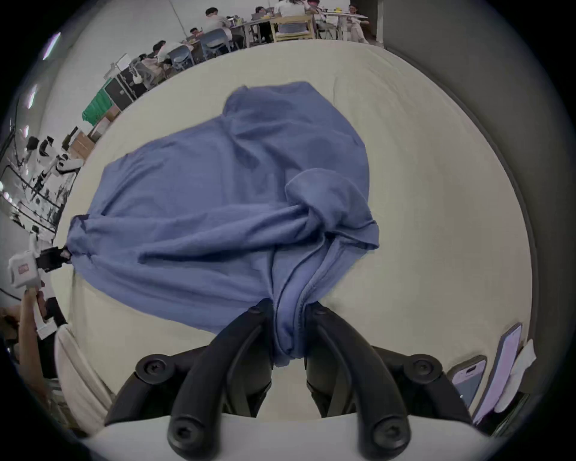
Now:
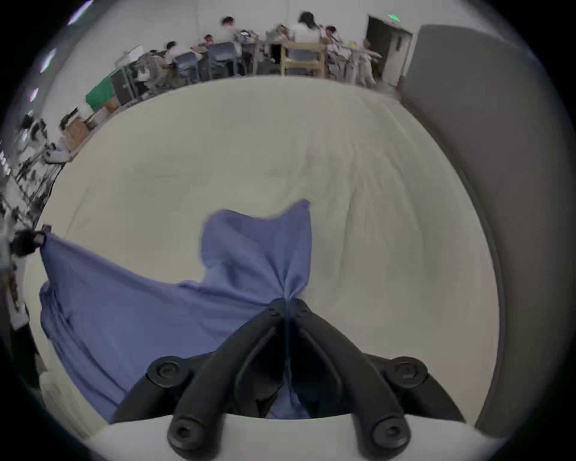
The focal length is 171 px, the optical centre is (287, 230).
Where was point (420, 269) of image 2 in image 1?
[398, 104]
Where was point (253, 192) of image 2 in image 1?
[273, 82]
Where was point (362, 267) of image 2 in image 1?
[351, 98]
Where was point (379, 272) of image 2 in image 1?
[364, 100]
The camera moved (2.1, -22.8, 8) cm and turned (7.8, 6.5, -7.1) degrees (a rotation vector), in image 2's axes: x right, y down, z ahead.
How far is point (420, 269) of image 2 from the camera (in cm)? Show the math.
Match in image 1: (398, 104)
Lens distortion: too large to triangulate
Depth by eye: about 18.4 cm
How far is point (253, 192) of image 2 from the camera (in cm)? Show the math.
Match in image 1: (273, 82)
Lens distortion: too large to triangulate
Depth by eye: about 23.3 cm
